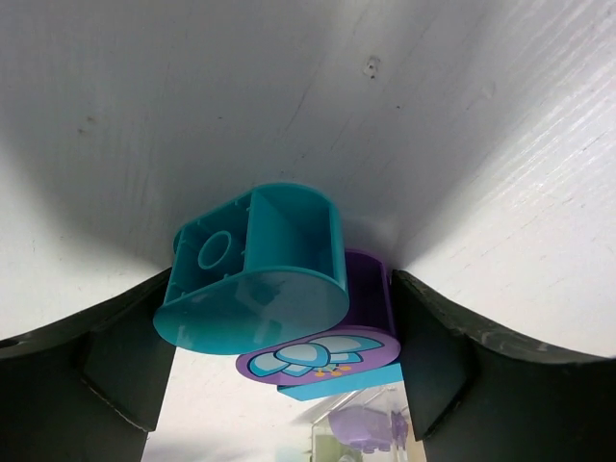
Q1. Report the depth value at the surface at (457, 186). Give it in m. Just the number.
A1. 0.117

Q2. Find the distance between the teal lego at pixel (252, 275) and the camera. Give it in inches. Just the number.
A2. 3.5

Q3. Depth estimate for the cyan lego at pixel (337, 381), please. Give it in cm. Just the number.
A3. 15.3

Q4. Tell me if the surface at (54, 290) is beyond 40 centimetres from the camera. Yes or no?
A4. No

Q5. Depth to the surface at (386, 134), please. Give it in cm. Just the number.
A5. 10.2

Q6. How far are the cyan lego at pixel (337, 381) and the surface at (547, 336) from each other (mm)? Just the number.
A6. 128

